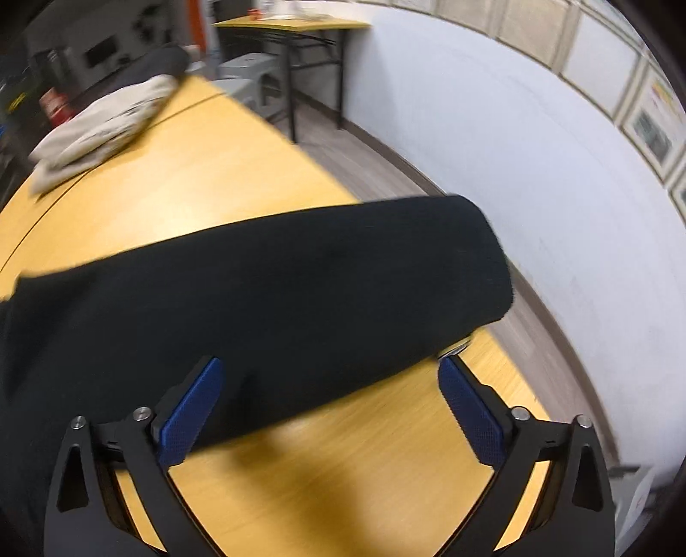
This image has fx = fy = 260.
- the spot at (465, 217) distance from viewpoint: 16.2cm.
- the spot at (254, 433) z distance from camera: 13.0cm.
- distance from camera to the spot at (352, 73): 104.6cm.
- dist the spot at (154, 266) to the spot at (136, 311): 3.4cm.
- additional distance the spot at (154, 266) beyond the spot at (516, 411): 8.8cm.
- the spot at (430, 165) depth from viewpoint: 107.7cm.
